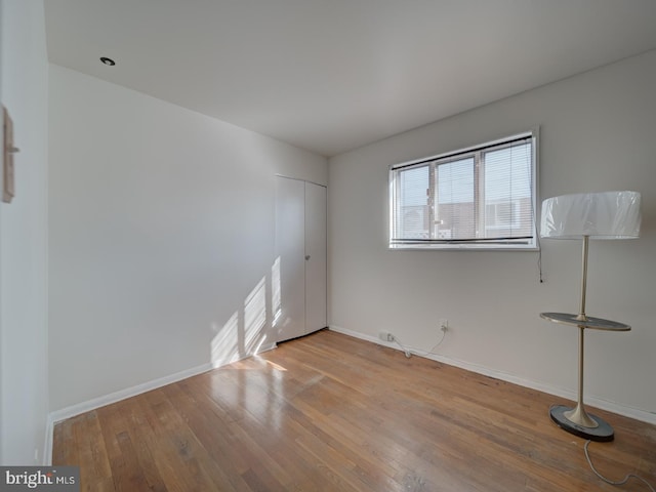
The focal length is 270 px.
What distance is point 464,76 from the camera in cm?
217

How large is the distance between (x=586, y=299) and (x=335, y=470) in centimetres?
228

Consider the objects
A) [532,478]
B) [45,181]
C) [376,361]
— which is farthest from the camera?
[376,361]

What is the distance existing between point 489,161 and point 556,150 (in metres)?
0.51

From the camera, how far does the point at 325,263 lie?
161 inches

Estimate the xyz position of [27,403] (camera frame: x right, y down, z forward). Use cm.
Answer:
(-109, 57, 96)

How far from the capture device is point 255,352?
10.4 feet

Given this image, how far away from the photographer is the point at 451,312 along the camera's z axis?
2832 mm

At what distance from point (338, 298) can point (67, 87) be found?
3.53 m

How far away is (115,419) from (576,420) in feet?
10.8

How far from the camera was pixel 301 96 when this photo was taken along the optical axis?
247 centimetres

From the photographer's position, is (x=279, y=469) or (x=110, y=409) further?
(x=110, y=409)

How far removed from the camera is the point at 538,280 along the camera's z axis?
2326 millimetres

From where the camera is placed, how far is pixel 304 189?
12.4ft

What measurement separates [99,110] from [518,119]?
3570mm

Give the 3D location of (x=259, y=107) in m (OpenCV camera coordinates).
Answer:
(-0.67, -1.37, 2.63)

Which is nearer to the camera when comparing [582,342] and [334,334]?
[582,342]

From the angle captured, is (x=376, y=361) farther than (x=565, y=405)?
Yes

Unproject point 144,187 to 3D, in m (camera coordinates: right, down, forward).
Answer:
(-1.61, -0.52, 2.34)

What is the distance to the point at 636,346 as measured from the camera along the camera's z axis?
1938 mm

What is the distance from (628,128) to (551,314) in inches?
58.2

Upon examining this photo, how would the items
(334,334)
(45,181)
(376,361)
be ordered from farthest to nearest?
(334,334) → (376,361) → (45,181)

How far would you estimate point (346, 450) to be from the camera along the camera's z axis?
1.67 m
